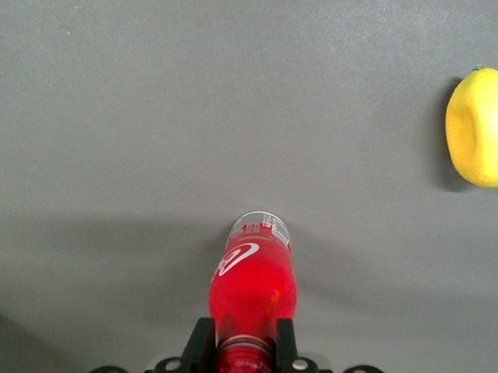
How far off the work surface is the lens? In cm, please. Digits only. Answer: 29.1
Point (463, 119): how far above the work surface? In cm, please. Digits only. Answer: 2.9
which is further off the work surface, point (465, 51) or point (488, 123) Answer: point (488, 123)
